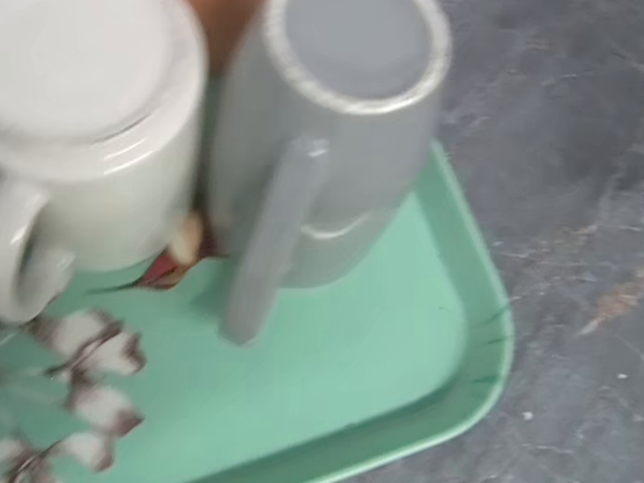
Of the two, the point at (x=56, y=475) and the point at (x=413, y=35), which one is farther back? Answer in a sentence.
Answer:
From the camera's viewpoint, the farther of the point at (x=56, y=475) and the point at (x=413, y=35) is the point at (x=56, y=475).
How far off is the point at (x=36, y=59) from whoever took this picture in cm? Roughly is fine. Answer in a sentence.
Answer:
The point at (x=36, y=59) is at a depth of 17 centimetres.
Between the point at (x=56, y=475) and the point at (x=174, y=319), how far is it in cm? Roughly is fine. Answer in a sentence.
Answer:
As the crow flies, the point at (x=174, y=319) to the point at (x=56, y=475) is 7 centimetres.
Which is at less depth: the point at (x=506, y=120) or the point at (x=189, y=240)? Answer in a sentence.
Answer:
Of the two, the point at (x=506, y=120) and the point at (x=189, y=240), the one nearest the camera is the point at (x=189, y=240).
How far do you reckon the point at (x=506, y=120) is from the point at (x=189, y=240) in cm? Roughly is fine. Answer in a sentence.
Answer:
Going straight from the point at (x=506, y=120) to the point at (x=189, y=240) covers 17 centimetres.
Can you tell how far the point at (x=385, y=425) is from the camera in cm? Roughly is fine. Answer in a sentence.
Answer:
The estimated depth of the point at (x=385, y=425) from the camera is 23 centimetres.
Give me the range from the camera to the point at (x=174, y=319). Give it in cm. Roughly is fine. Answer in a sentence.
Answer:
The distance from the camera to the point at (x=174, y=319) comes out to 23 centimetres.
